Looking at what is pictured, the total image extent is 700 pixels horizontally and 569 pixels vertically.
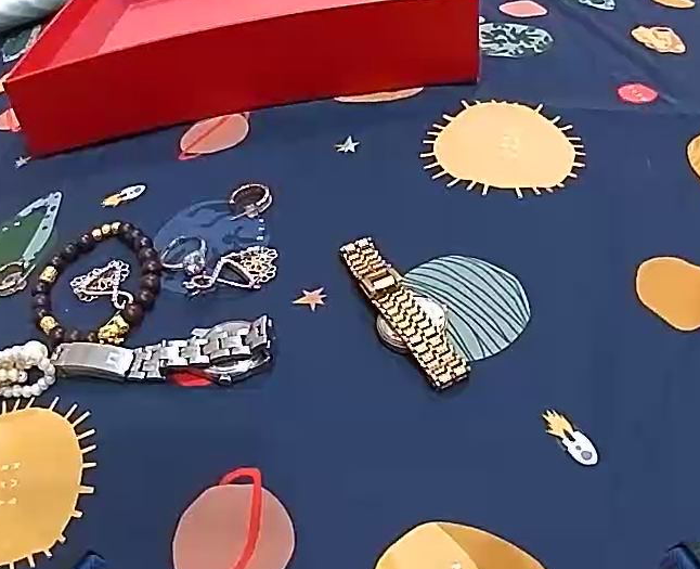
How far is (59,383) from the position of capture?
222 millimetres

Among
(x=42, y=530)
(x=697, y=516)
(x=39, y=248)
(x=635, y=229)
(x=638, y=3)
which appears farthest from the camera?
(x=638, y=3)

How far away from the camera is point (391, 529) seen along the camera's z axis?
17.0cm

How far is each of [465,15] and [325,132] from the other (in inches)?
3.45

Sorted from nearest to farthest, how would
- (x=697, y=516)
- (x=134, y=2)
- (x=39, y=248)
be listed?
(x=697, y=516)
(x=39, y=248)
(x=134, y=2)

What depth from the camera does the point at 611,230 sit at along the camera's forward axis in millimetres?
242

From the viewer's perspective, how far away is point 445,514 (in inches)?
6.71

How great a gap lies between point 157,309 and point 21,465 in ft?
0.250

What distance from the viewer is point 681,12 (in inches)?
15.77

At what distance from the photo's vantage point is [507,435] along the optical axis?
18.6cm

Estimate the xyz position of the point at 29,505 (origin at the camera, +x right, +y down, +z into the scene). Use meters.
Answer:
(-0.102, 0.066, 0.186)

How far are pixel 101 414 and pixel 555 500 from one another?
0.476ft

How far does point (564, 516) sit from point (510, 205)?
0.434ft

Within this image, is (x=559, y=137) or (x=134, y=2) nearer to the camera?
(x=559, y=137)

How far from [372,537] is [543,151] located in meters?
0.187

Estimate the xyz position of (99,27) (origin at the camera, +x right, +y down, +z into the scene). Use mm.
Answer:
(-181, -190, 439)

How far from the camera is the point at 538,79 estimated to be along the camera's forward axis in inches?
12.85

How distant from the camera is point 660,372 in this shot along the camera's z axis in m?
0.194

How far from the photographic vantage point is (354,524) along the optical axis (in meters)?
0.172

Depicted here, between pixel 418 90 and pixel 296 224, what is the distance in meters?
0.111

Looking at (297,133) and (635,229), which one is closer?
(635,229)

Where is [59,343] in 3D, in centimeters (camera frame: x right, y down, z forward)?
(-10.8, 1.9, 23.1)

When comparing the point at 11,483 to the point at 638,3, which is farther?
the point at 638,3
